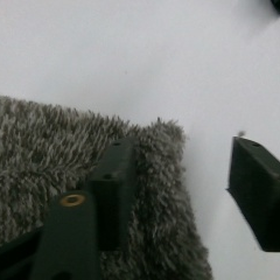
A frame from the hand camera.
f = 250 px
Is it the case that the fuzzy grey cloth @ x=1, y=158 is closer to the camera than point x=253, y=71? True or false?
true
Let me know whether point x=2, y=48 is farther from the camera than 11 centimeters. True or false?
true
